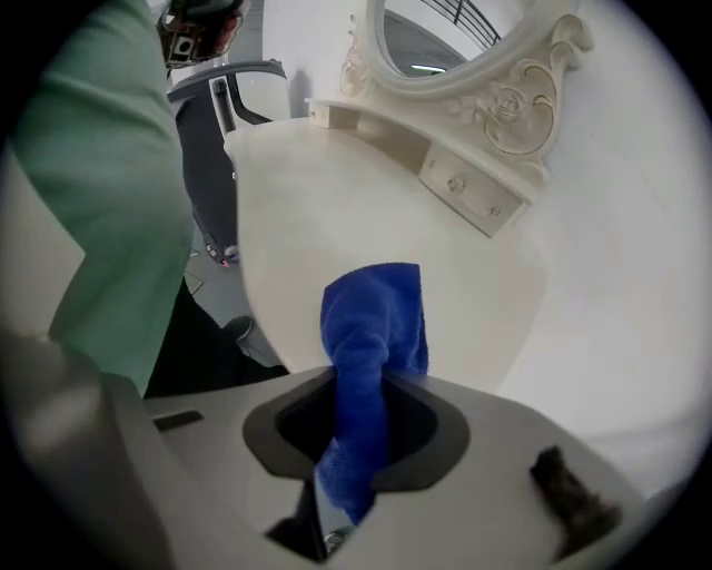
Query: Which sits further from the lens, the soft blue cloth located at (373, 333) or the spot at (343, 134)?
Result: The spot at (343, 134)
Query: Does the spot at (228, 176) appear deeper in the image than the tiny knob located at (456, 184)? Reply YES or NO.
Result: YES
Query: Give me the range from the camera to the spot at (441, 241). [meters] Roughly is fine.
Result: 0.20 m
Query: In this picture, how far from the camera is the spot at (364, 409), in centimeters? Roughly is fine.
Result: 8 cm
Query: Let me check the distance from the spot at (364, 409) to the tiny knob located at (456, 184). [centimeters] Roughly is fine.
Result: 30 cm
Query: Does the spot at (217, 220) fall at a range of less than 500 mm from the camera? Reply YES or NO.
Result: NO
